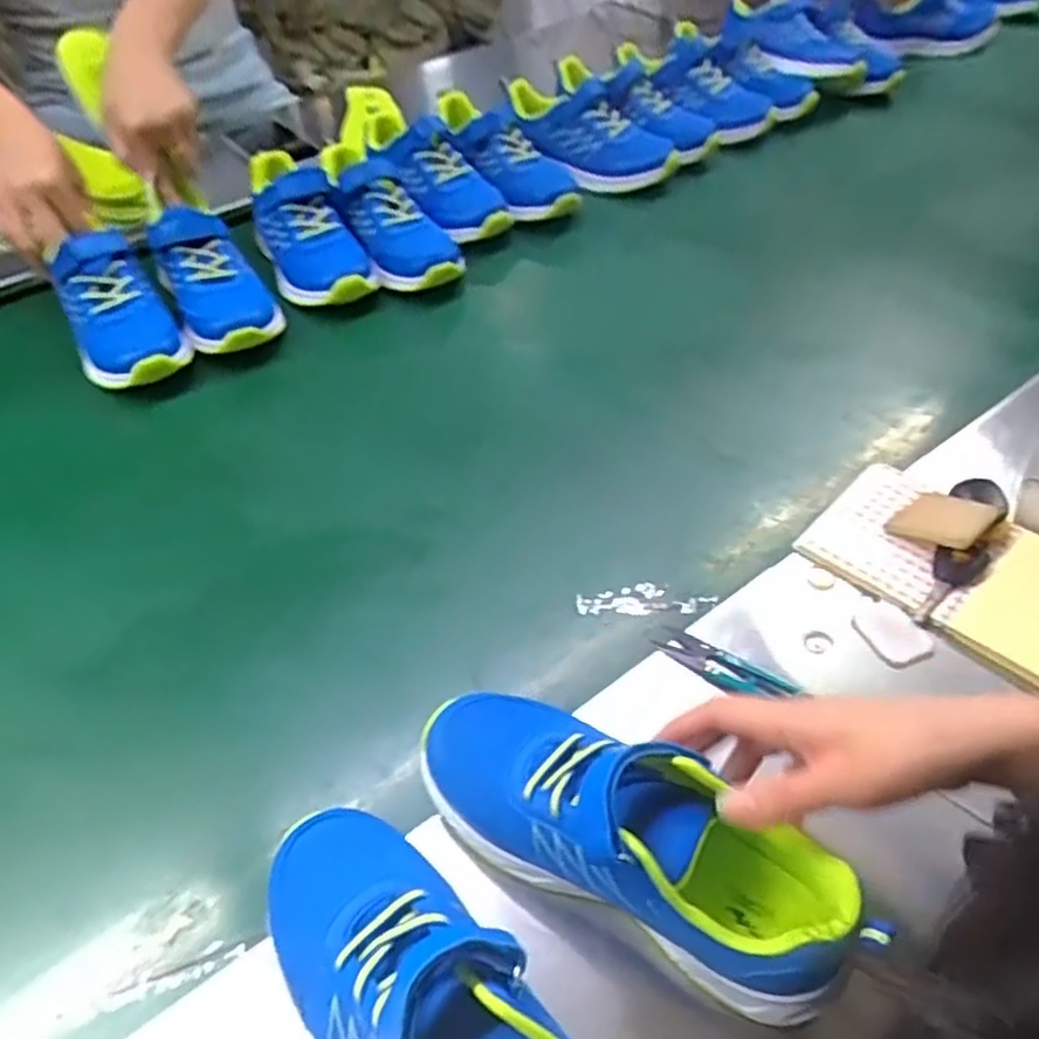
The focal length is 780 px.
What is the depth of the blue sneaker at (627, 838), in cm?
39.0
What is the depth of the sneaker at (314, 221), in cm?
85.5
